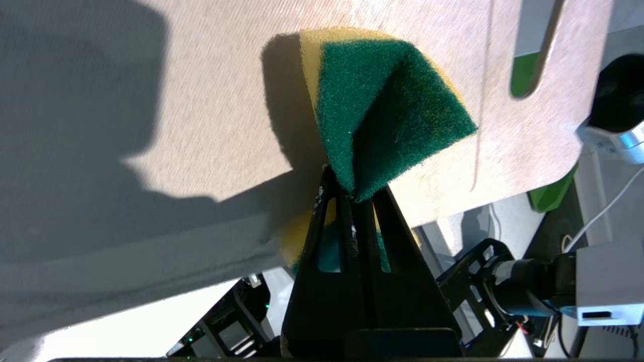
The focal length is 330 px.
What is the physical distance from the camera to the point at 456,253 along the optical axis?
1.899ft

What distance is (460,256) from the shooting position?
0.586m

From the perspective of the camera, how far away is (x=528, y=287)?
0.476m

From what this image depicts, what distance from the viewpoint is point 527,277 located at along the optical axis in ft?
1.575

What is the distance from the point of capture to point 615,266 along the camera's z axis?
39.6 centimetres

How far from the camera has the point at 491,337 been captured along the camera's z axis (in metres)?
0.528

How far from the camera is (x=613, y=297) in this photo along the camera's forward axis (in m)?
0.387
